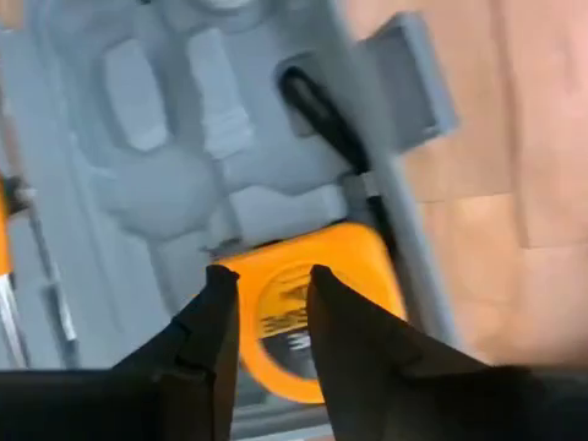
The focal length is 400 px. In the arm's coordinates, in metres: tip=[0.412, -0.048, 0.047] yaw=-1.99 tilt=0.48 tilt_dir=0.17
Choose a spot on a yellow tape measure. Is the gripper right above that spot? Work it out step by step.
Yellow tape measure: pixel (278, 321)
Spot straight below the gripper: (292, 280)
Offset right in the picture ≈ -0.005 m
Offset up in the picture ≈ -0.014 m
Picture right, in the arm's axes = (cos(yaw), sin(yaw)) = (cos(-1.99), sin(-1.99)) = (-0.407, -0.913)
Picture up, in the arm's axes = (-sin(yaw), cos(yaw)) = (0.913, -0.407)
Move = offset right × picture right + offset up × picture up = -0.005 × (-0.407, -0.913) + (-0.014) × (0.913, -0.407) = (-0.011, 0.010) m
New position = tip + move = (0.412, -0.048) + (-0.011, 0.010) = (0.401, -0.038) m
Distance to move = √((-0.011)² + 0.010²) = 0.015 m
Lined up (within 0.02 m)? 0.015 < 0.02, so yes
